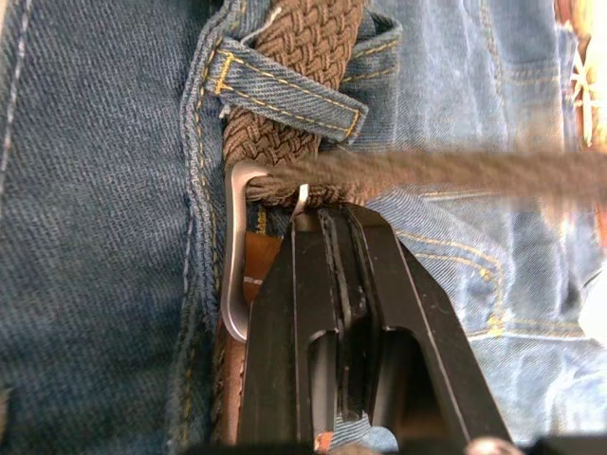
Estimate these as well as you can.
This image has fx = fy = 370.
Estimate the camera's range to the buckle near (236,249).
0.085 meters.
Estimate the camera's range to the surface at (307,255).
0.075 meters.
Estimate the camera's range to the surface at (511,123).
0.237 meters.
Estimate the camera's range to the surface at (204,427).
0.080 meters.
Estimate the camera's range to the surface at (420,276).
0.066 meters.
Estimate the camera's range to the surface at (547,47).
0.245 meters.
